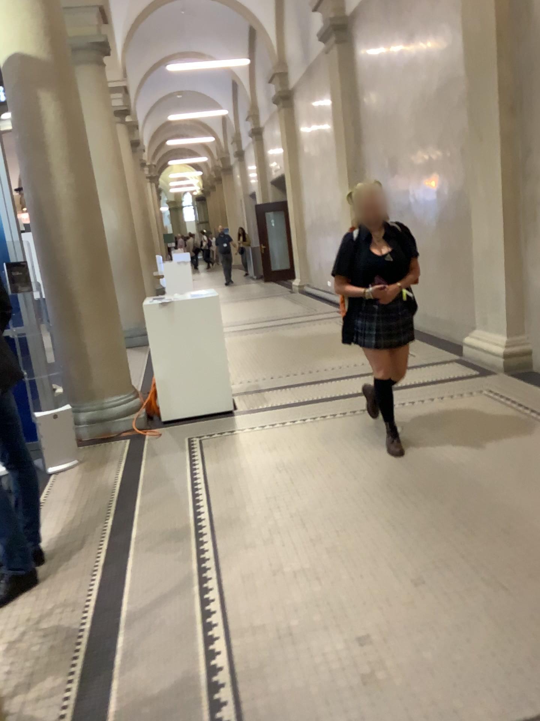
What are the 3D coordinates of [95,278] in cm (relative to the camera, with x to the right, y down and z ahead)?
(-139, -63, 472)

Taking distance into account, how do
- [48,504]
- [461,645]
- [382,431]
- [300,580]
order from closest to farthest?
[461,645]
[300,580]
[48,504]
[382,431]

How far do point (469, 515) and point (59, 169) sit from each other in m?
3.62

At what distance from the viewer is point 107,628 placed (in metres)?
2.34

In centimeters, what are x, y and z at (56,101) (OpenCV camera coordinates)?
(-156, -186, 430)

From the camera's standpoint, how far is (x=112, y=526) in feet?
10.4

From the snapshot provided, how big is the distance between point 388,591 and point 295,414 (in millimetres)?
2433

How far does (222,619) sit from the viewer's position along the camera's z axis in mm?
2305

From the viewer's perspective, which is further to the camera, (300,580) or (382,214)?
(382,214)

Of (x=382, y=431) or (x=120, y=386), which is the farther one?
(x=120, y=386)

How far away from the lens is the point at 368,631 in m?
2.16

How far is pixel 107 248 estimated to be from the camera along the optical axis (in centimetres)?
480

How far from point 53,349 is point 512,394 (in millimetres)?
3518

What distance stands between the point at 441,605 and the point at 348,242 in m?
2.17

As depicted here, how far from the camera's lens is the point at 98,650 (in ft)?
7.26

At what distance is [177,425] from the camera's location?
4820mm

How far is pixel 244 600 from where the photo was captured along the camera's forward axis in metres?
2.41

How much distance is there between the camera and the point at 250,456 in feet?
13.1

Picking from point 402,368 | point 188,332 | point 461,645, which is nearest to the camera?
point 461,645

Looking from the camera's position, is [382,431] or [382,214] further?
[382,431]

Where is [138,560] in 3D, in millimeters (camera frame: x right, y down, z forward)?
(-628, 951, 2799)

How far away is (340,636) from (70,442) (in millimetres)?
2649

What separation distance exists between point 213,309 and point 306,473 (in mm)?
1747
